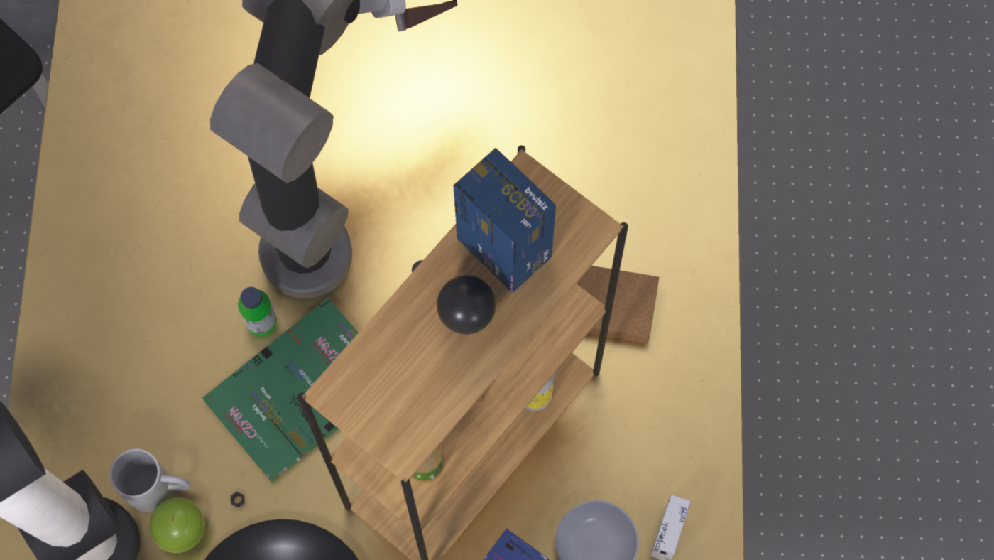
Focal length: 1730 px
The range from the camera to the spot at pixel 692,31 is two hundred seventy-eight centimetres.
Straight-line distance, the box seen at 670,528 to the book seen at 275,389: sixty-two centimetres.
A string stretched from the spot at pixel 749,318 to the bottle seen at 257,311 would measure one hundred thirty-two centimetres.
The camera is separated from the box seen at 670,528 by two hundred forty-five centimetres.
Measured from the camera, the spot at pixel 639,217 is two hundred sixty-eight centimetres away.
